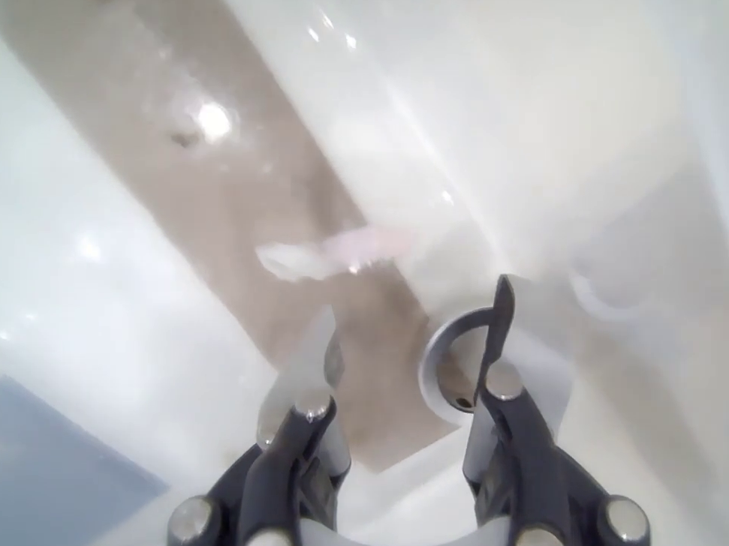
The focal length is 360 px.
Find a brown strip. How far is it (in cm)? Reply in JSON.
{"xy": [117, 22], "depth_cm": 9.4}
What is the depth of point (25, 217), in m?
0.110
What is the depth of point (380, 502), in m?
0.177
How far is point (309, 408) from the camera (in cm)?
8.5
